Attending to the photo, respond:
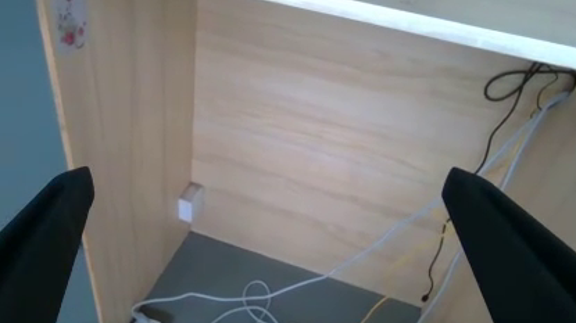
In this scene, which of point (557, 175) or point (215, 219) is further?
point (215, 219)

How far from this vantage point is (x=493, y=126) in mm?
971

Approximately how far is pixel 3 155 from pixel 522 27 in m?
1.574

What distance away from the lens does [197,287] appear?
123.6 centimetres

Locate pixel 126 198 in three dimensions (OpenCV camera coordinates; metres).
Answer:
(-0.330, 0.078, 0.911)

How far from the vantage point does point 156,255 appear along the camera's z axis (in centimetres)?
115.8

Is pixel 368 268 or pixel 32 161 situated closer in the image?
pixel 368 268

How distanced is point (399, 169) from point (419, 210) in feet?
0.403

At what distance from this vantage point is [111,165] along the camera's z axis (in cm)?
81.5

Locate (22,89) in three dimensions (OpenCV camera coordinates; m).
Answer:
(-1.046, -0.285, 1.740)

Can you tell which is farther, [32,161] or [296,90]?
[32,161]

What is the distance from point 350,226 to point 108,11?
2.569 ft

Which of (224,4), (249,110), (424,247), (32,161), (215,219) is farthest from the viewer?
(32,161)

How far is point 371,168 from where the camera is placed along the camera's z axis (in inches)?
43.07

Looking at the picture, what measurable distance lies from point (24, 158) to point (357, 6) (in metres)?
1.419

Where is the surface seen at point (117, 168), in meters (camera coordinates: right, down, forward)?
(-0.321, 0.014, 0.839)

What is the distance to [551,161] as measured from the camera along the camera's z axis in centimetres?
82.4

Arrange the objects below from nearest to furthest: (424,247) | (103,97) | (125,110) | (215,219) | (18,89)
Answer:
(103,97) → (125,110) → (424,247) → (215,219) → (18,89)

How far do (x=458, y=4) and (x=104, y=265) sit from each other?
0.773m

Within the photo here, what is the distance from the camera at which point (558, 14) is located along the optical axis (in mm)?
504

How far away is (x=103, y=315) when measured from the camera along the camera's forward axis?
3.128 feet

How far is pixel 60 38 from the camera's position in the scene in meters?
0.599

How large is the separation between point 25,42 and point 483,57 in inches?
74.00
